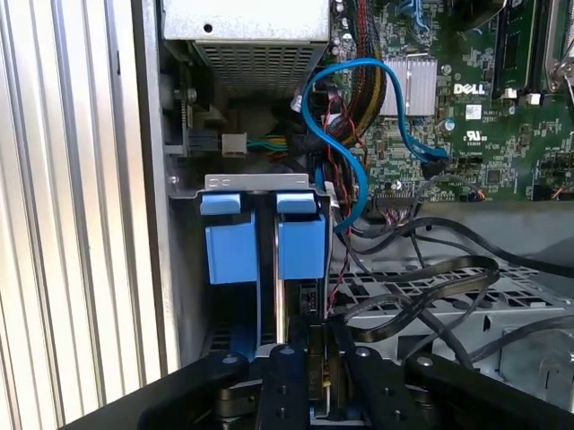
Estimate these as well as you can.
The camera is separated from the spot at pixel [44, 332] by 31.2 cm.
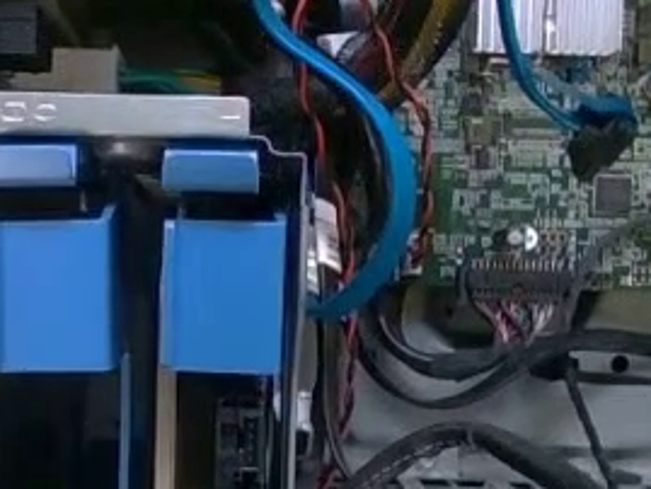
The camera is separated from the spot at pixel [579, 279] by 30.7 cm.
